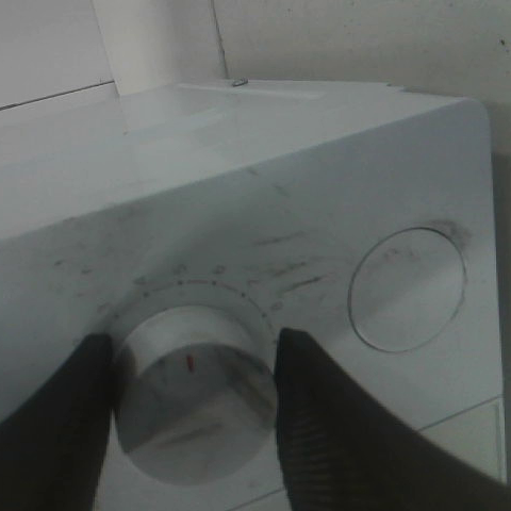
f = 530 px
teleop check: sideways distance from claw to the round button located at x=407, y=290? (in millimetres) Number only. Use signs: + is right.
+58
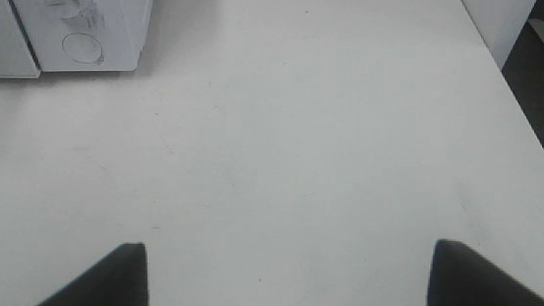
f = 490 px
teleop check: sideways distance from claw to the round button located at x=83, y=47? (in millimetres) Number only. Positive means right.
-190
